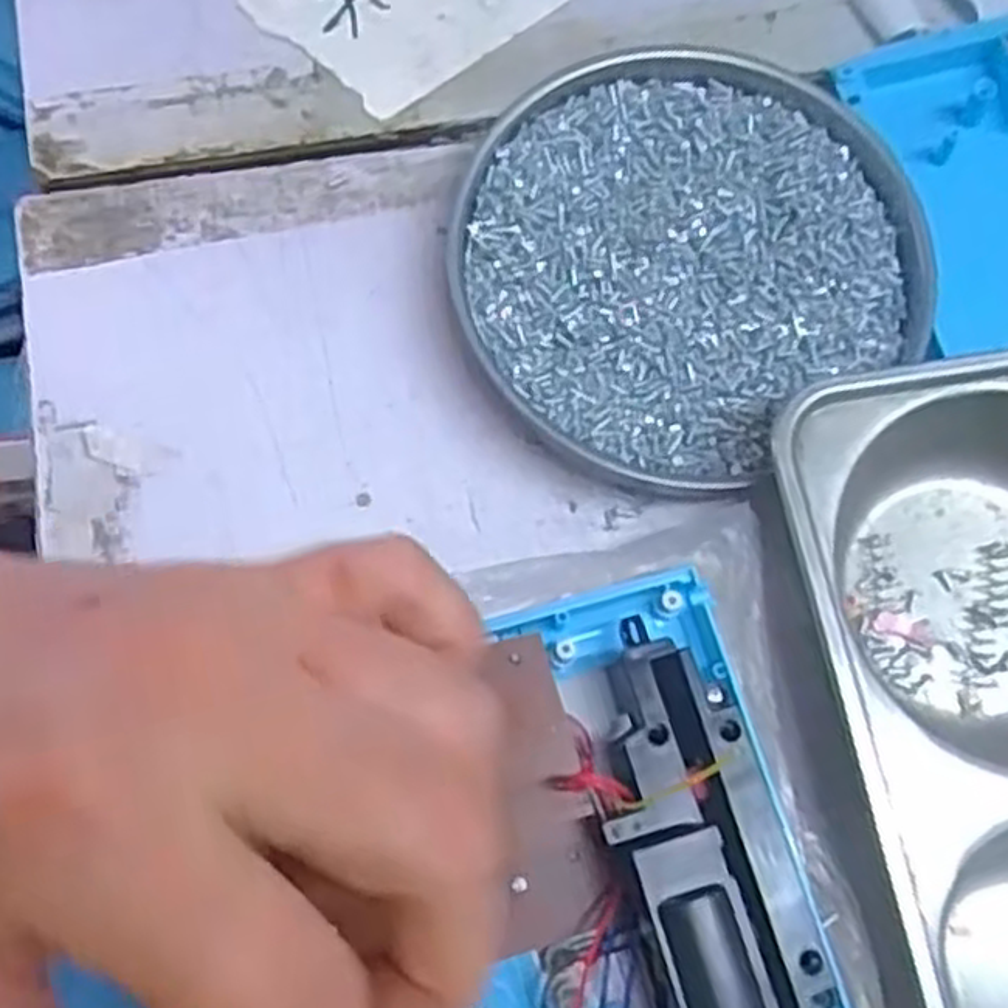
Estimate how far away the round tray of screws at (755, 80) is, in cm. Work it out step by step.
Edges: (446, 270), (937, 270)
Physical size ≈ 14.4 cm
Apparent size = 937 − 446 = 491 px
Focal length ≈ 1070 px
Distance = focal length × physical size / apparent size = 1070 × 14.4 / 491 = 31.4 cm
